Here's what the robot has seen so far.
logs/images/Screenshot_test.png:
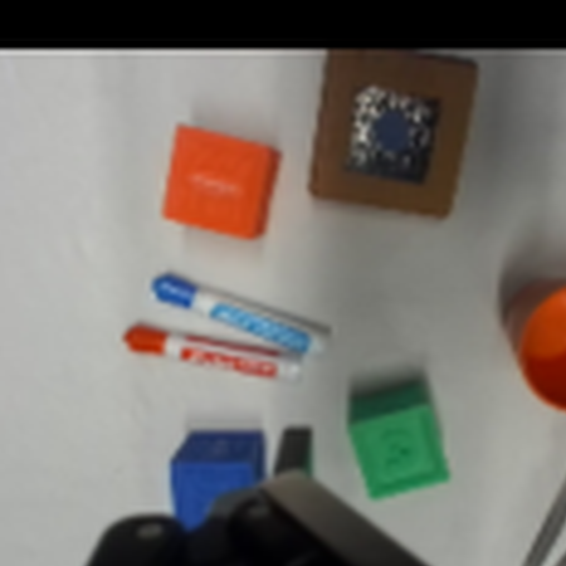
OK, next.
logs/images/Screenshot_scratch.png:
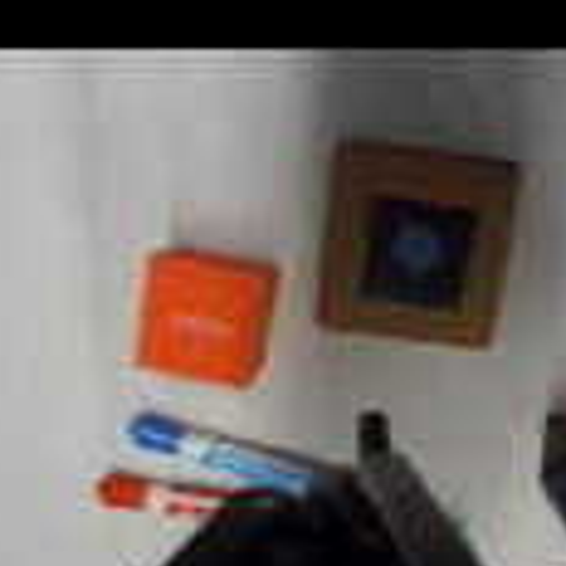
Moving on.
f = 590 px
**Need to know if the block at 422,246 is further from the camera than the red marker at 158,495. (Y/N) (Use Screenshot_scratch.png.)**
N.

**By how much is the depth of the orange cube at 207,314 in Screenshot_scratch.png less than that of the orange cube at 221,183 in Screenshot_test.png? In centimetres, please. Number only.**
8.3

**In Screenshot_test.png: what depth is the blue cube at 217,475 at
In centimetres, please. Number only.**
39.2

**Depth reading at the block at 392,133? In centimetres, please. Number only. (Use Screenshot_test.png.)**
36.9

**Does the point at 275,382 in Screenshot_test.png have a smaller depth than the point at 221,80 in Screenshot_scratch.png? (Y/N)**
N.

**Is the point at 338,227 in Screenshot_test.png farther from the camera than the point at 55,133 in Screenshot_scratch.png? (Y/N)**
Y.

